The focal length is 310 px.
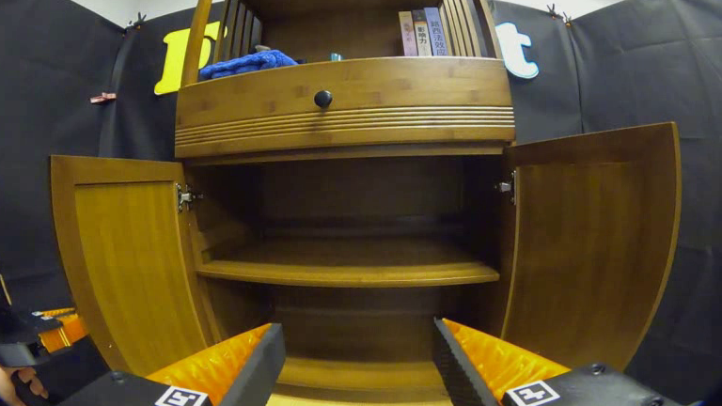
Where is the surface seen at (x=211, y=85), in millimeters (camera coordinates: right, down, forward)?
(-255, -226, 430)

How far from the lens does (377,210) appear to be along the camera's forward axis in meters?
0.828

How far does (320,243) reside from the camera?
2.367 ft

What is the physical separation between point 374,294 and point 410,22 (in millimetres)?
848

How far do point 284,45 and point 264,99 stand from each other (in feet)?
1.661

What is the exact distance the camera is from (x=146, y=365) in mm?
291

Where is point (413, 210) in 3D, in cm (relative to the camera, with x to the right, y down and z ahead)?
(14.5, 2.3, 82.4)

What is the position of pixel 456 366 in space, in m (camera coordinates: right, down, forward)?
(0.041, 0.079, 0.106)

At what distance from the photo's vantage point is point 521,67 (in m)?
0.887

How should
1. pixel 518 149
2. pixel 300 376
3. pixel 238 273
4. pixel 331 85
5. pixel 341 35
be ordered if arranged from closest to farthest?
pixel 518 149
pixel 331 85
pixel 238 273
pixel 300 376
pixel 341 35

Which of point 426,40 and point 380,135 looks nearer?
point 380,135

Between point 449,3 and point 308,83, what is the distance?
50.7cm

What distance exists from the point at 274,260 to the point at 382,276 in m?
0.232

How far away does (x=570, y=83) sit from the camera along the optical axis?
2.990 feet

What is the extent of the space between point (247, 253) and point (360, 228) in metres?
0.326

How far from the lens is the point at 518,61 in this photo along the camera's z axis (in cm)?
88.5

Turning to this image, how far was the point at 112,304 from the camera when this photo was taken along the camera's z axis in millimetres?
258

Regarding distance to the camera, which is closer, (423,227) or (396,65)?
(396,65)

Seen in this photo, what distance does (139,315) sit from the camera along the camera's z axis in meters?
0.308

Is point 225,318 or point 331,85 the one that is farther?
point 225,318

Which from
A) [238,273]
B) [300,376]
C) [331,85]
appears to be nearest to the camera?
[331,85]

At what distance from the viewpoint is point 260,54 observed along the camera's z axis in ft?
1.492

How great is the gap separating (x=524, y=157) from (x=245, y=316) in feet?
2.404
